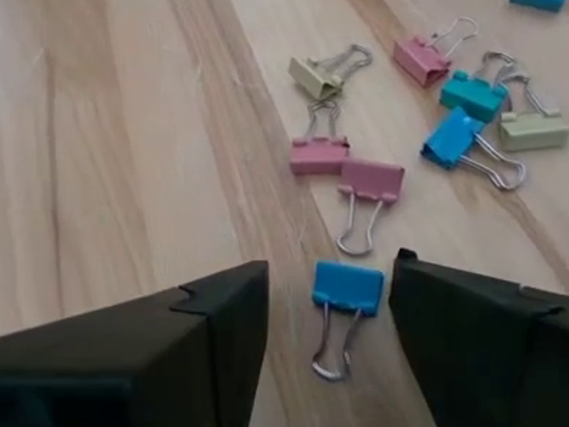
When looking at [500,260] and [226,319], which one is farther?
[500,260]

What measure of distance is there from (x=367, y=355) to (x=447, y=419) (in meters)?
0.028

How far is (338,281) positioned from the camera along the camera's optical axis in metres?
0.112

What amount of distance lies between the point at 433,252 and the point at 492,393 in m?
0.052

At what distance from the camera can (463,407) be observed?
0.080m

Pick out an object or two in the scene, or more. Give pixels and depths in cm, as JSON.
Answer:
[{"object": "blue clip", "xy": [347, 291], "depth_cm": 11.1}]

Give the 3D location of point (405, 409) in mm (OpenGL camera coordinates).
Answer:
(28, -44, -107)

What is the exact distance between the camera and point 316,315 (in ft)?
0.382

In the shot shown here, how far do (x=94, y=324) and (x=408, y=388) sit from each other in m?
0.077

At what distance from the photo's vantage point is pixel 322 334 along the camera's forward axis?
114 millimetres

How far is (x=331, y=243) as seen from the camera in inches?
4.89

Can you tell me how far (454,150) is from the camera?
0.129 m

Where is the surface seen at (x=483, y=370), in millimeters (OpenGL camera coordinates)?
(32, -25, -74)

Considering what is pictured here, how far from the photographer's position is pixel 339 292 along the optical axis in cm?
11.2

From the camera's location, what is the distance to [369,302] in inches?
4.32

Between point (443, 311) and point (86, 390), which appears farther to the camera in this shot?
point (443, 311)

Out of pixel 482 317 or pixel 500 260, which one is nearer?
pixel 482 317
